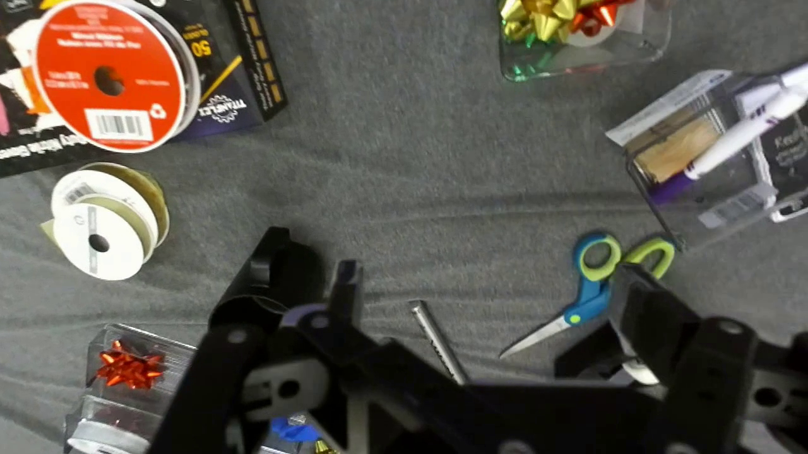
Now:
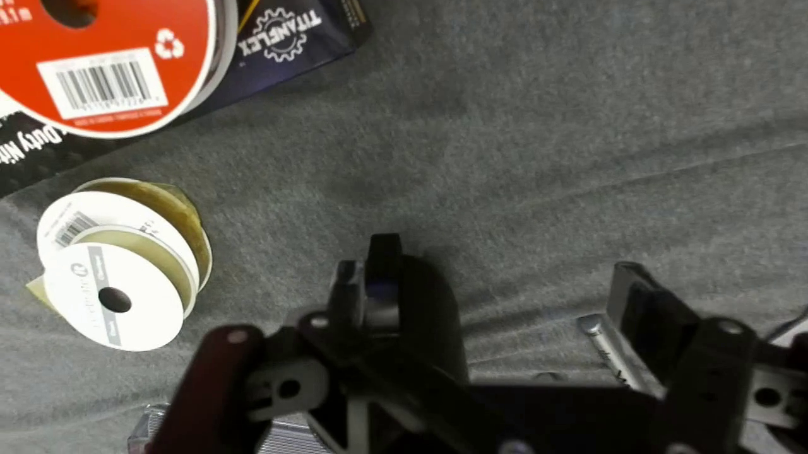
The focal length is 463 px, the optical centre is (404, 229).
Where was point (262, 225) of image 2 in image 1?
[205, 209]
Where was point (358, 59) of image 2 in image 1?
[277, 118]
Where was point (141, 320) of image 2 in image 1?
[113, 259]
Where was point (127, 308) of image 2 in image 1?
[106, 249]
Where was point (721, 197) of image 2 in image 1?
[497, 236]
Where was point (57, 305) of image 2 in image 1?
[58, 241]
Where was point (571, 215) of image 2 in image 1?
[406, 233]
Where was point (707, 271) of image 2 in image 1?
[491, 282]
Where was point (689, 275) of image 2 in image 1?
[480, 282]
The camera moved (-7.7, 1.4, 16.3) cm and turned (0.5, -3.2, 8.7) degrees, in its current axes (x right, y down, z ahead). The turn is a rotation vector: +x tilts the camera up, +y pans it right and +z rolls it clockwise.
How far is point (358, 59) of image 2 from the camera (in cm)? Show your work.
In image 1: (277, 118)
Lens distortion: small
With the camera's turn undone = (277, 118) rotated by (-0.5, 3.2, -8.7) degrees = (290, 142)
Shift in y = 142 - 59 = 83 px
Pixels from centre = 142 - 229 = -87 px
Depth = (focal length * move down - pixels from centre * move ahead) / shift = (463 * 1.4 - (-87) * 16.3) / 83 = (648.2 - (-1418.1)) / 83 = 2066.3 / 83 = 24.9 cm
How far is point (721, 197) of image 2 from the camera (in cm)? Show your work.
In image 1: (497, 236)
Lens distortion: small
With the camera's turn undone = (497, 236) rotated by (-0.5, 3.2, -8.7) degrees = (524, 224)
Shift in x = 524 - 721 = -197 px
Pixels from centre = 524 - 404 = 120 px
Depth = (focal length * move right - pixels from centre * move ahead) / shift = (463 * (-7.7) - 120 * 16.3) / (-197) = (-3565.1 - 1956) / (-197) = -5521.1 / (-197) = 28.0 cm
